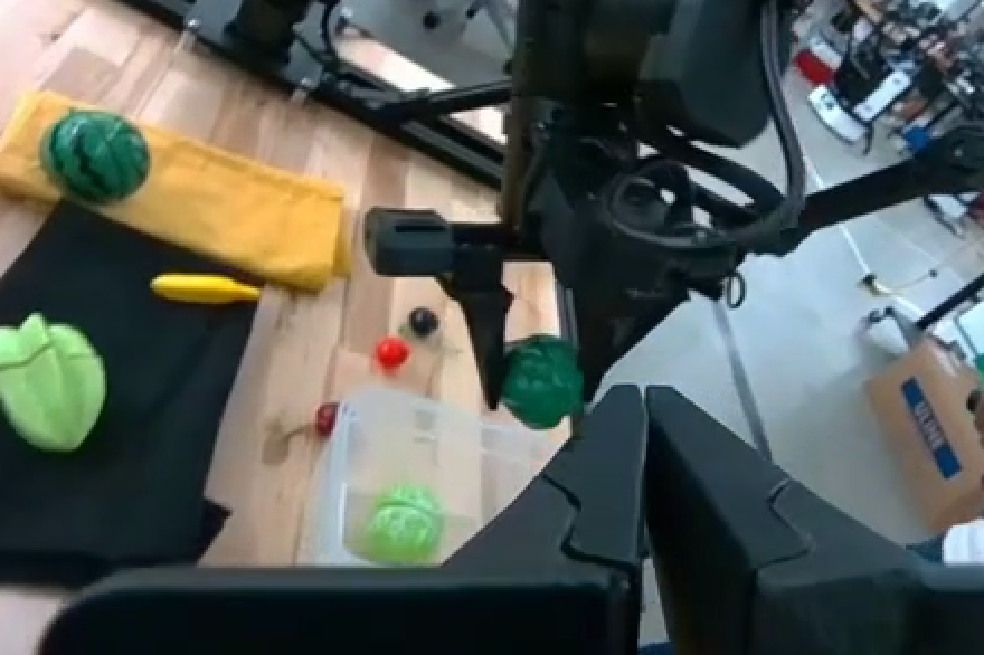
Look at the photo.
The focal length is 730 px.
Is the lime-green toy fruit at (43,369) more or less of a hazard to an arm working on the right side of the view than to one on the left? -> less
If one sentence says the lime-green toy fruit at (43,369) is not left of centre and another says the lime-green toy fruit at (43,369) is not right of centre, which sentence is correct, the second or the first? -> the second
